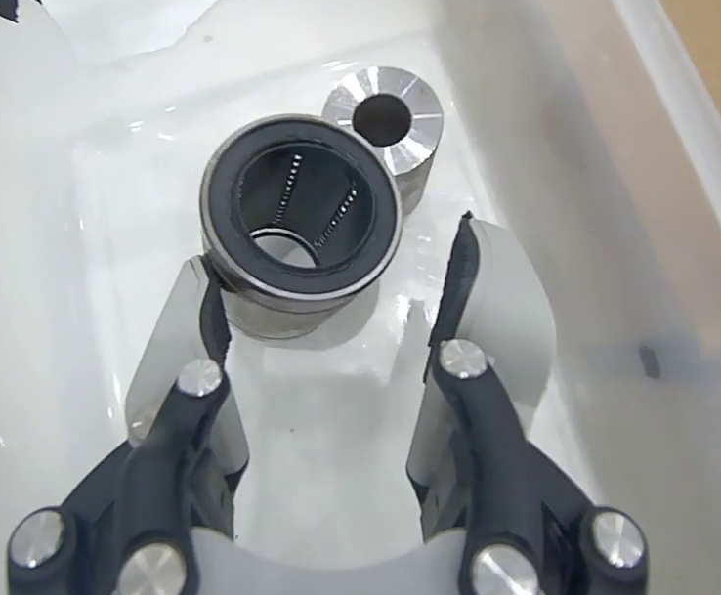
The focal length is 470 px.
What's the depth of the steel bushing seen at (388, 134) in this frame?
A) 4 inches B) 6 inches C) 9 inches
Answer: B
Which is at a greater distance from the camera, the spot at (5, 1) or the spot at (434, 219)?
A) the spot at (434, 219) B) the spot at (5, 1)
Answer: A
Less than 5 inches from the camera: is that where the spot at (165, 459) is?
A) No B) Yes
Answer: B
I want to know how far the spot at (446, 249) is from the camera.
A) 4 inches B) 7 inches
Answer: B
